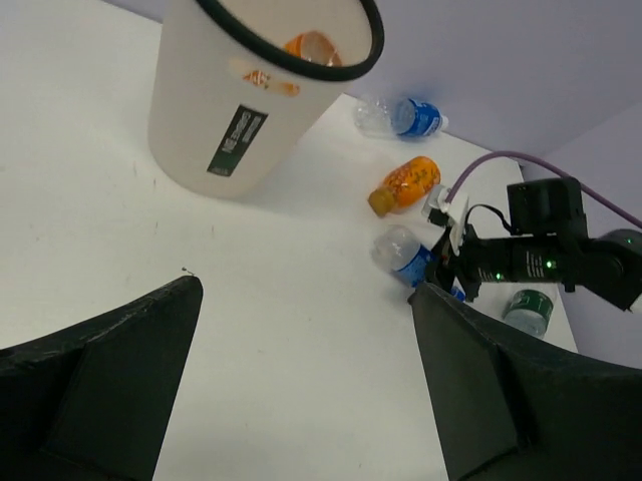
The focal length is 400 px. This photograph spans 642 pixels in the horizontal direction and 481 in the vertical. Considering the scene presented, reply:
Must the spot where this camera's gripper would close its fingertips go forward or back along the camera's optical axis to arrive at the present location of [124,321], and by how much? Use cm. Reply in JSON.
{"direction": "back", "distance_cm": 5.2}

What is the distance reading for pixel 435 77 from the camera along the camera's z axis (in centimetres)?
70.3

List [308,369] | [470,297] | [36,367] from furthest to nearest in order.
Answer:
1. [470,297]
2. [308,369]
3. [36,367]

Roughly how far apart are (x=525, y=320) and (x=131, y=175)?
24.99 inches

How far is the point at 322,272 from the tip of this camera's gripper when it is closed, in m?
0.390

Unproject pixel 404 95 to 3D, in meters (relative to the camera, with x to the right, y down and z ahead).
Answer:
(0.158, -0.280, 0.740)

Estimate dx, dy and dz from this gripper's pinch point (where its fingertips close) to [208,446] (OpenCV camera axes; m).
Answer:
(-0.105, 0.183, 0.236)

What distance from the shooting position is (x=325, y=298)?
523 mm

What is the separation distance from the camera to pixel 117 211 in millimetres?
430

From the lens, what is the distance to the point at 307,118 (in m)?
0.374

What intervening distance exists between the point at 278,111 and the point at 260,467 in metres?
0.353

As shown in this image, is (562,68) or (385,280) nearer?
(385,280)

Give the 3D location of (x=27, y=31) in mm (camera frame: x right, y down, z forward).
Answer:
(-343, -248, 456)

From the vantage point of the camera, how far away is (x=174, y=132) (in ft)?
1.351

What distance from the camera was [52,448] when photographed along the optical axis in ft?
0.231

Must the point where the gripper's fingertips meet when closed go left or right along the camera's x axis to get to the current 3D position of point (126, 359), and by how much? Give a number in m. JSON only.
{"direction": "left", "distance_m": 0.041}

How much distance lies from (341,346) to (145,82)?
0.427 metres

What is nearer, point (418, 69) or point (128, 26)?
point (128, 26)

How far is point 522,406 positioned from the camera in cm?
7.0

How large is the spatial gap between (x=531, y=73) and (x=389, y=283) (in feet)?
1.547

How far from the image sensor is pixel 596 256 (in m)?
0.390

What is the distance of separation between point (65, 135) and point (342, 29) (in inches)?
12.64

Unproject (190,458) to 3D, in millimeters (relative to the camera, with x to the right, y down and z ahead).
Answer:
(-126, 206, 374)

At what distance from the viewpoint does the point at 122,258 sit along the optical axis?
41.4 cm

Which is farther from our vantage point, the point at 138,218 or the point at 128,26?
the point at 128,26

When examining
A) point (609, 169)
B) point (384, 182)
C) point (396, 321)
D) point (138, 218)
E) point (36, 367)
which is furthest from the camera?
point (609, 169)

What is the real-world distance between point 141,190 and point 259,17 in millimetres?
229
